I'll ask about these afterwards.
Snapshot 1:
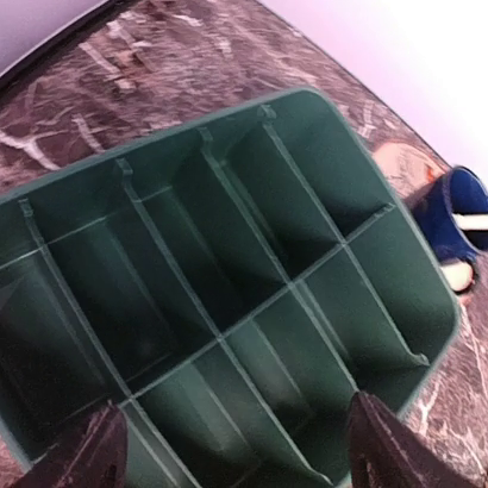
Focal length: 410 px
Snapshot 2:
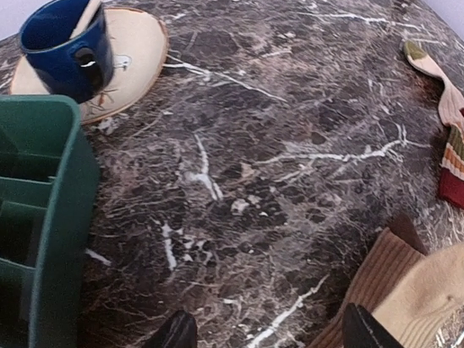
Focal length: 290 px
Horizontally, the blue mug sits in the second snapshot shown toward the left.
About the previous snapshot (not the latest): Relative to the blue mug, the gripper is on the left.
